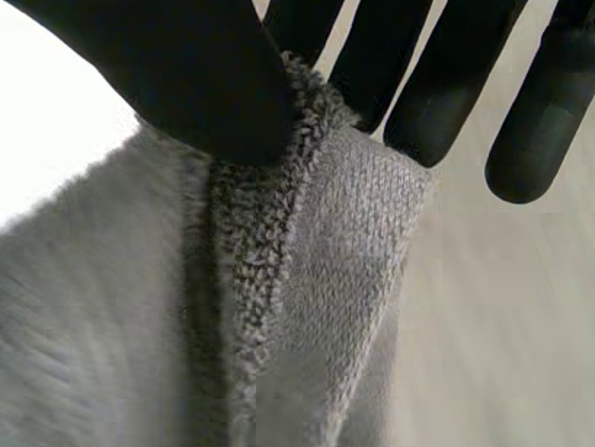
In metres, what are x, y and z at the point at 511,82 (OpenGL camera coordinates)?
(0.241, 0.158, -0.619)

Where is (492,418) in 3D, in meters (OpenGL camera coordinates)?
(0.196, -0.195, -0.573)

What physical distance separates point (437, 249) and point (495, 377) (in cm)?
14.4

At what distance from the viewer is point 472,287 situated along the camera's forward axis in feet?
1.97

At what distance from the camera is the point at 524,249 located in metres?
0.58

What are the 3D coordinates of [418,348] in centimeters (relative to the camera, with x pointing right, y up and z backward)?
(13.0, -13.3, -61.5)

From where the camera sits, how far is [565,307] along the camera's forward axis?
1.839 feet

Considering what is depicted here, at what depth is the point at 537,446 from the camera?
552 mm

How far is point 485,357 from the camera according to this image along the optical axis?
585 millimetres

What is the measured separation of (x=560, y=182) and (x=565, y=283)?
4.12 inches

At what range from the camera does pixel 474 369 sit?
1.927 ft

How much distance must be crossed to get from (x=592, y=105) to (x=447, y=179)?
173 millimetres

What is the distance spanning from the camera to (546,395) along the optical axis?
0.56 metres

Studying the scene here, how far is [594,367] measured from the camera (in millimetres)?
541

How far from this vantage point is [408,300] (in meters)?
0.63

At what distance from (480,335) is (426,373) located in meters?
0.07
